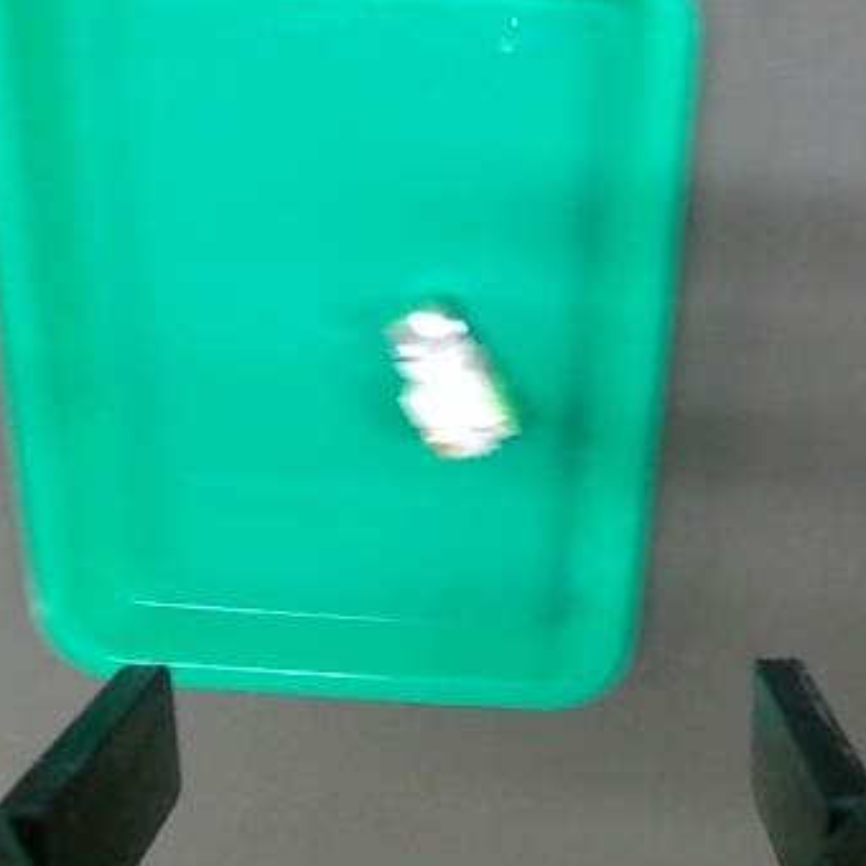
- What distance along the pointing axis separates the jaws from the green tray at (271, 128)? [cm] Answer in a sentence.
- That'd be 24.0 cm.
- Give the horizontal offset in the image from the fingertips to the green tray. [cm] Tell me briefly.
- Something like 9.3 cm to the left.
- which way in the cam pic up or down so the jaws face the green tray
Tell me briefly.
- Up, as the camera sees it.
